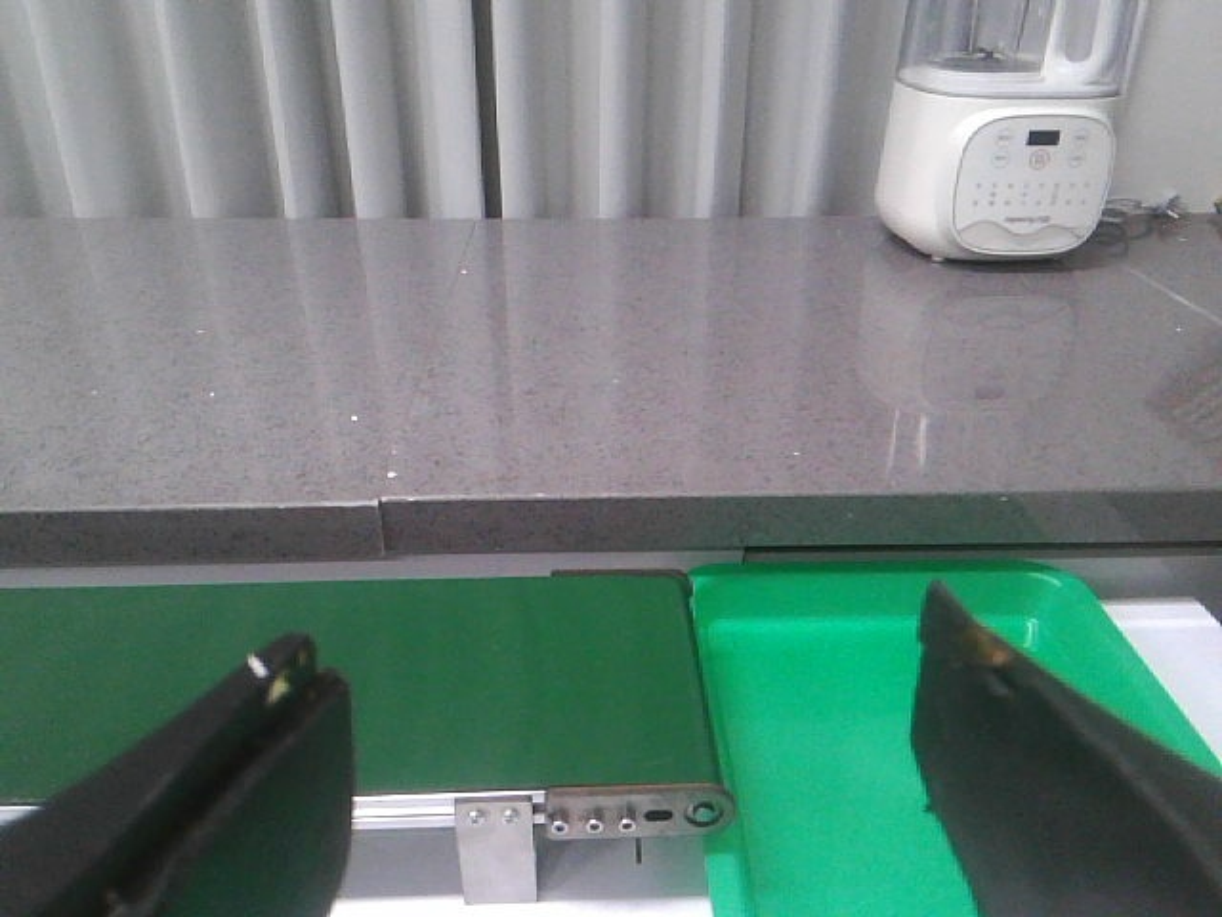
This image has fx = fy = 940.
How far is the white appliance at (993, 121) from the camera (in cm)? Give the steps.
True size: about 20.9 cm
Endpoints: (893, 104), (1113, 142)
Size in pixels = sqrt((1113 - 893)^2 + (142 - 104)^2) = 223 px
Distance = focal length * true size / size in pixels = 940 * 20.9 / 223 = 88.1 cm
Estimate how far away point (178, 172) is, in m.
1.112
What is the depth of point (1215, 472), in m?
0.602
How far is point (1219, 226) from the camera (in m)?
1.133
